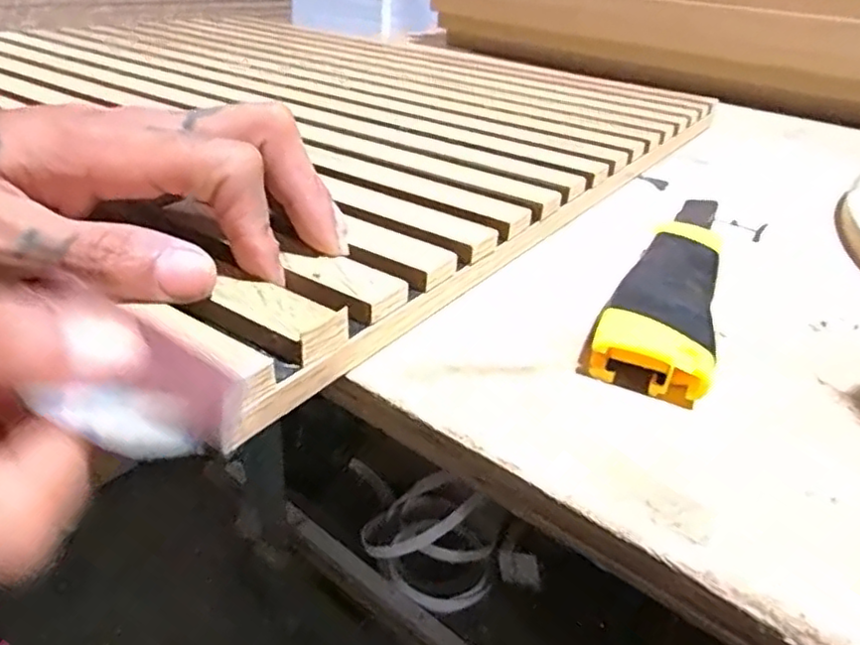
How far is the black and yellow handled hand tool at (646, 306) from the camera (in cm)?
26.4
